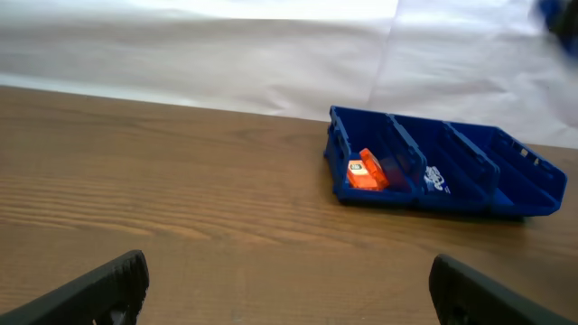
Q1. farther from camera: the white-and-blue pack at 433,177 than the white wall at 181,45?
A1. no

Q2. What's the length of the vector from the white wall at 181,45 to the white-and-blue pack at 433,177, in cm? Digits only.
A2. 48.5

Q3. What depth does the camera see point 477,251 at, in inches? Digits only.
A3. 14.0

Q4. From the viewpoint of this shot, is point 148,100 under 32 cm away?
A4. no

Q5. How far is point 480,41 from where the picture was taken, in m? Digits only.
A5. 0.544

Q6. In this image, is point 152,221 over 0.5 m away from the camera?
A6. no

